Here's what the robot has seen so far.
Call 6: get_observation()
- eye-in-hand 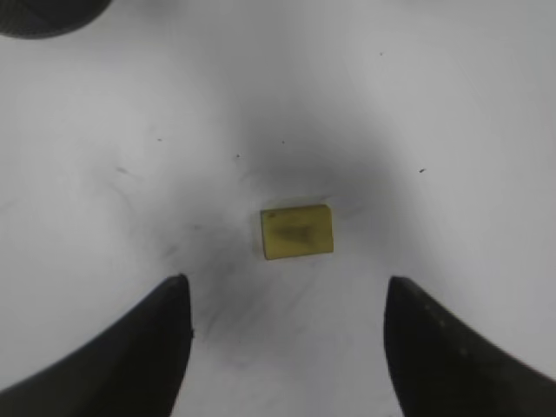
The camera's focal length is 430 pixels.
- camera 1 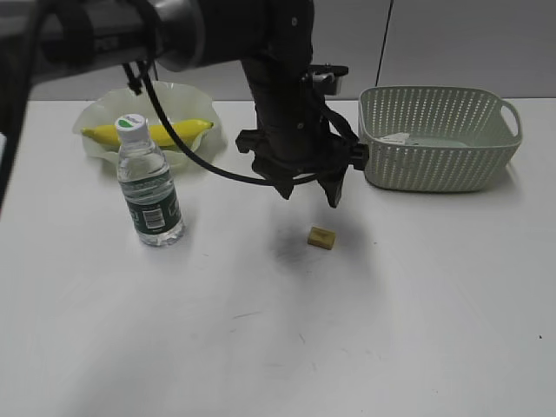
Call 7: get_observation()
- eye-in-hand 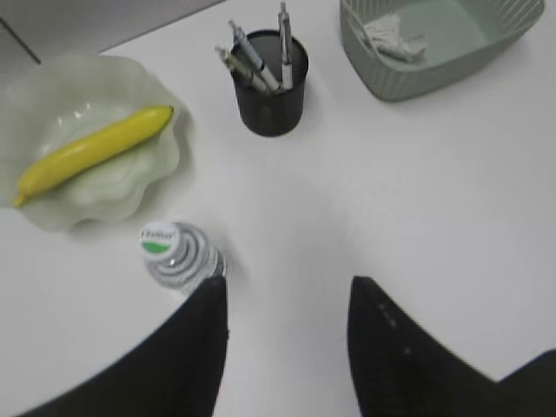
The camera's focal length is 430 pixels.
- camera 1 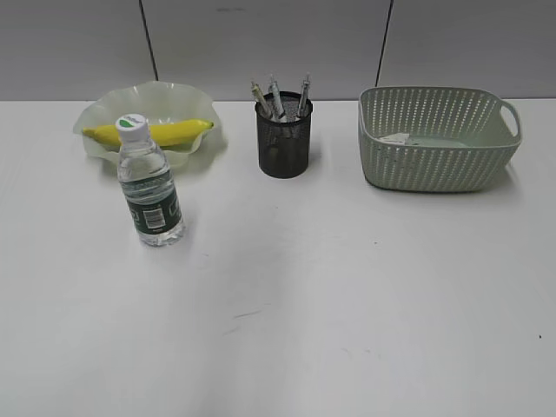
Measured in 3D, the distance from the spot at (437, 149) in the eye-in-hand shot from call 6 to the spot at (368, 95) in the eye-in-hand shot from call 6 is four centimetres.
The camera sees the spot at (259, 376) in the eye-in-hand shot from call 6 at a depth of twenty-one centimetres.
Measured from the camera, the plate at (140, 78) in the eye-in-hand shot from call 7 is fifty centimetres away.
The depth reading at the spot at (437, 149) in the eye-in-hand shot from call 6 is twenty-one centimetres.
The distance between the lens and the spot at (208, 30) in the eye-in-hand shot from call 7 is fifty-eight centimetres.
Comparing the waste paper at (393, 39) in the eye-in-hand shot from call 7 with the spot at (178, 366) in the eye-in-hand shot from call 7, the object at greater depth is the waste paper at (393, 39) in the eye-in-hand shot from call 7.
